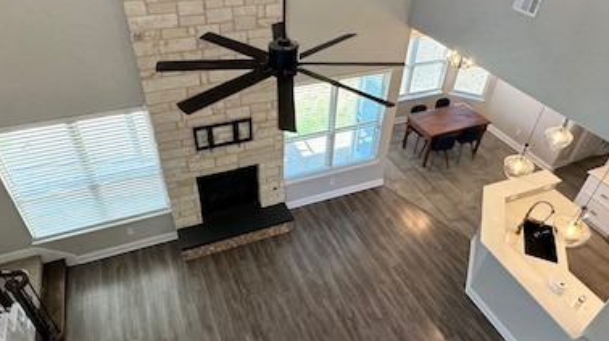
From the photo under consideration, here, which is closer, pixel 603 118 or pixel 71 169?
pixel 603 118

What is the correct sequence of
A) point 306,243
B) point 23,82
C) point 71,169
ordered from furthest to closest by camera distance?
point 306,243 > point 71,169 > point 23,82

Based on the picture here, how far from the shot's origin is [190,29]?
4.91 meters

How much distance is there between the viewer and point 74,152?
533cm

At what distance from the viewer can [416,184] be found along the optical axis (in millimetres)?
8115

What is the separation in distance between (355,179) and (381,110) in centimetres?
139

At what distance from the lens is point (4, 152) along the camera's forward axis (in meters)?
4.97

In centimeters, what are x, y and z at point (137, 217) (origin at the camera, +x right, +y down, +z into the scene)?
(-253, 73, 622)

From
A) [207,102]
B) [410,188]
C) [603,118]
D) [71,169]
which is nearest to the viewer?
[207,102]

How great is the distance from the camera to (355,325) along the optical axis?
18.0 feet

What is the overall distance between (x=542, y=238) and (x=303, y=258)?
135 inches

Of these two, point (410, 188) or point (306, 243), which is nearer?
point (306, 243)

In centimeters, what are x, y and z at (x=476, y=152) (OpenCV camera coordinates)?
(381, -40, 908)

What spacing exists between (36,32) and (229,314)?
4083mm

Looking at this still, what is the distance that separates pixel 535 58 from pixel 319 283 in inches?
157

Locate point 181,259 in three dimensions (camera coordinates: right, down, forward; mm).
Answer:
(-1905, 1389, 6330)

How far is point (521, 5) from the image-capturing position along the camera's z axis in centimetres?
437

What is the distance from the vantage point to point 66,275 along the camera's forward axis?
5974mm

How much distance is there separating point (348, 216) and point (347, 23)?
128 inches

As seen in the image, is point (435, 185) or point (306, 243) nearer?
point (306, 243)

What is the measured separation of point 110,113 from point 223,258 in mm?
2684

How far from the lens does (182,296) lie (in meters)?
5.79

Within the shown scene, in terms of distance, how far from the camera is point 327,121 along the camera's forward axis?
6875 mm
